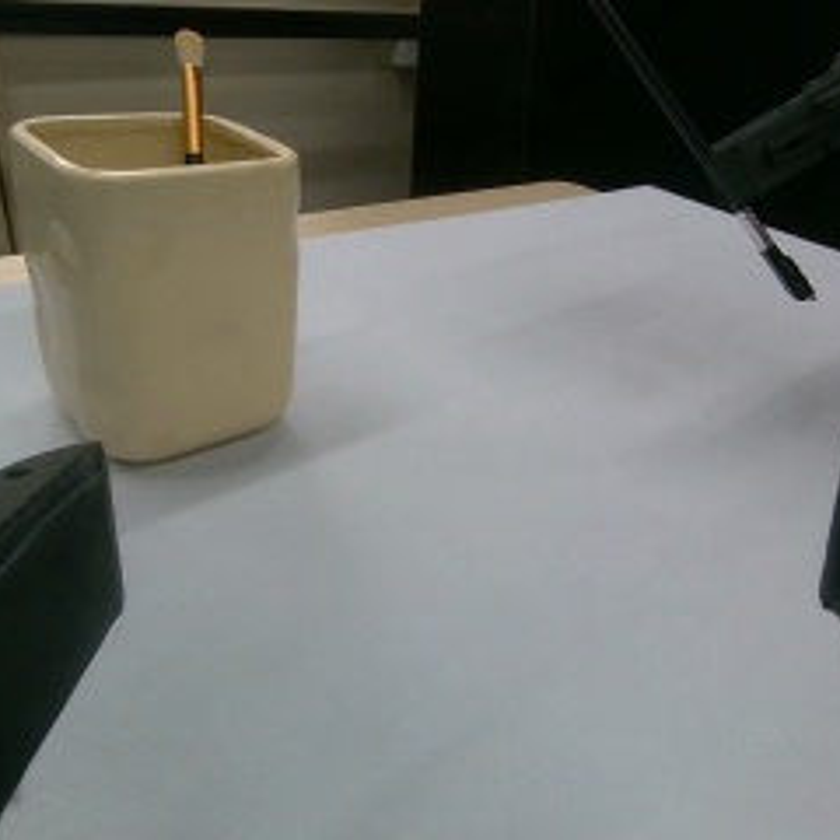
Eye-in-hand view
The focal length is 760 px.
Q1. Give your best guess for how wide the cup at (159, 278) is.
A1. 3.6 in.

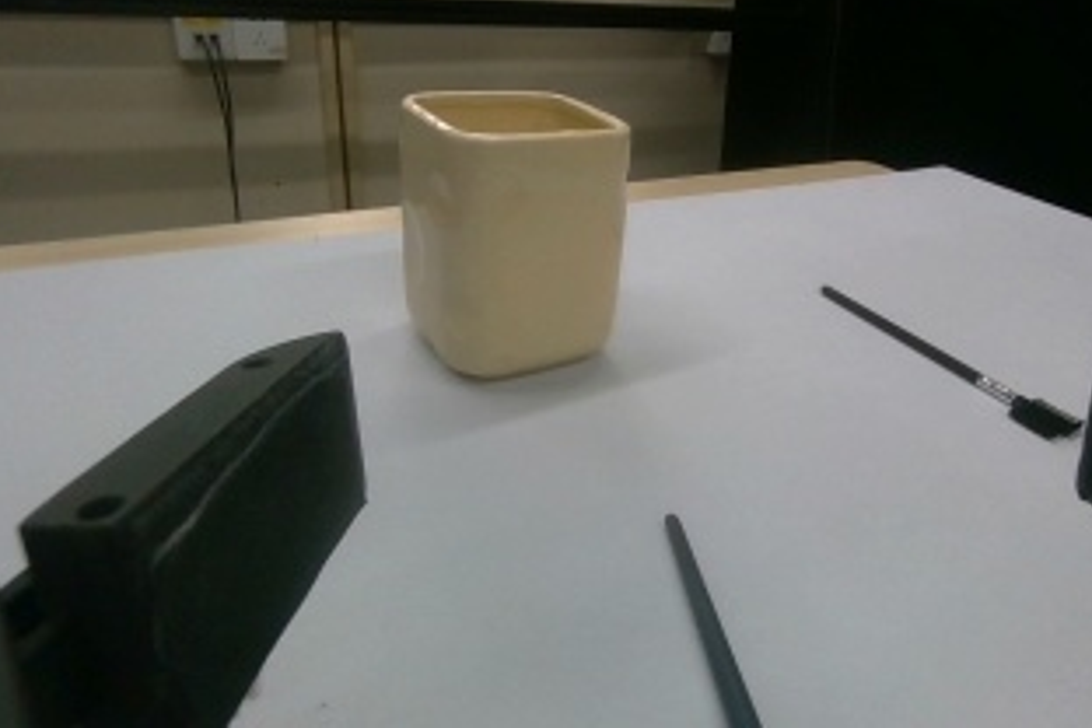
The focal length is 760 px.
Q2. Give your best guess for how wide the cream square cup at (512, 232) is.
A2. 3.8 in.

